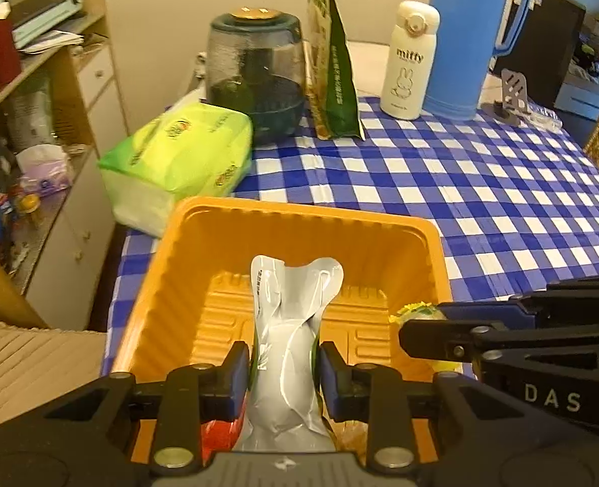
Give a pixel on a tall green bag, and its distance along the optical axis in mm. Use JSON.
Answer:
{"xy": [332, 56], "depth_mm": 409}

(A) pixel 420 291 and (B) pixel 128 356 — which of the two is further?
(A) pixel 420 291

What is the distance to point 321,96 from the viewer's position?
1.534ft

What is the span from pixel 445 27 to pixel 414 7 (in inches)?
3.63

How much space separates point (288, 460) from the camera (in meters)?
0.06

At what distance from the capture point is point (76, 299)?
89.1cm

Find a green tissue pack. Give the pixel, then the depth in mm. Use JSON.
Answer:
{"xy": [178, 167], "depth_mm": 310}

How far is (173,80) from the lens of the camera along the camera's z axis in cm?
118.9

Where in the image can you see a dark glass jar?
(259, 76)

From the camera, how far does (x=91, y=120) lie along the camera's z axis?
3.196ft

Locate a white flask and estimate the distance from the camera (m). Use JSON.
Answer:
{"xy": [410, 61], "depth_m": 0.481}

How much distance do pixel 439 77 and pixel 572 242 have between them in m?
0.33

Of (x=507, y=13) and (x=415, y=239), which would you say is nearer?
(x=415, y=239)

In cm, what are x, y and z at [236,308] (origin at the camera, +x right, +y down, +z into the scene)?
(-5.2, 5.4, 30.6)

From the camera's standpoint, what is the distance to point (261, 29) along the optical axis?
36.0cm

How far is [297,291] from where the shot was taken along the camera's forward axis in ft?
0.52

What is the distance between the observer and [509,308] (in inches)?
6.19

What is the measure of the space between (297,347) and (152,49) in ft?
4.23

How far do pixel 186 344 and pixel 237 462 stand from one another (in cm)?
22.8

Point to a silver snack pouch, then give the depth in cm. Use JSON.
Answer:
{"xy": [289, 343], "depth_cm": 13.9}

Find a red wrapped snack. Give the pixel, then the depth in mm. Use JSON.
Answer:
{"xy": [219, 436], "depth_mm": 209}

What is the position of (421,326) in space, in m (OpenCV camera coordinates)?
(0.056, 0.037, 0.163)
